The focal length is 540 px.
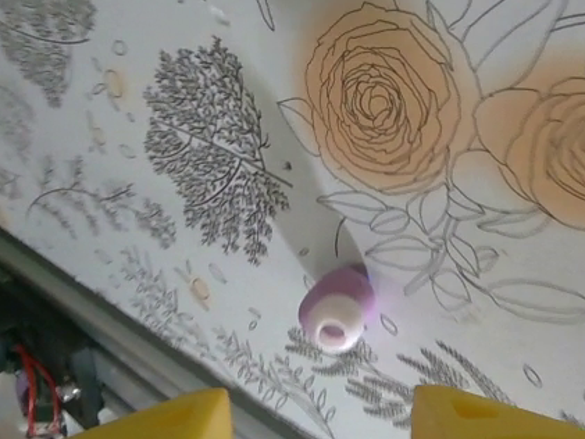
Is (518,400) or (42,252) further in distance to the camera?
(42,252)

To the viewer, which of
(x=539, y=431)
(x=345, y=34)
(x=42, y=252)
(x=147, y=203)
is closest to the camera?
(x=539, y=431)

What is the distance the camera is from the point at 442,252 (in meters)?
0.113

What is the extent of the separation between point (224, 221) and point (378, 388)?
6.4cm

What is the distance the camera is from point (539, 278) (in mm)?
100

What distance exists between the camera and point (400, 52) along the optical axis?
102 millimetres

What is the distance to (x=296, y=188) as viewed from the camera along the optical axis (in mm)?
135

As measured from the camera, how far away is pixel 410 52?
10.0cm

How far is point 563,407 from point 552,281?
0.028 meters

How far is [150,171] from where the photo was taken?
0.584ft

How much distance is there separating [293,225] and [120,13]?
0.265 feet

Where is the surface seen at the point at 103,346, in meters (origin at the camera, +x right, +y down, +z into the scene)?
(-0.092, 0.062, 0.270)

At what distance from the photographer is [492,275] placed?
4.20 inches

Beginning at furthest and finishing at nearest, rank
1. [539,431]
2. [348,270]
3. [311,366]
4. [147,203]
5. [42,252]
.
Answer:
1. [42,252]
2. [147,203]
3. [311,366]
4. [348,270]
5. [539,431]

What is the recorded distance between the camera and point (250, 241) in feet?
0.512

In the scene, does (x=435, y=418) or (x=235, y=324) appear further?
(x=235, y=324)

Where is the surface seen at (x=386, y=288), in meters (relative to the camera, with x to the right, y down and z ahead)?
(0.022, 0.016, 0.127)

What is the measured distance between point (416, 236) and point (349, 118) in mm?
29

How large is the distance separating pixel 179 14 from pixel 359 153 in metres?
0.062

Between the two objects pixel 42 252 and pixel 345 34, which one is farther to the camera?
pixel 42 252

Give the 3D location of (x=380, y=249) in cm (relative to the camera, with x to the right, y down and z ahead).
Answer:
(2.0, 0.7, 12.4)

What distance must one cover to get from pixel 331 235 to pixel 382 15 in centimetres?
5.4

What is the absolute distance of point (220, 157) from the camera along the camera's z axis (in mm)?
151
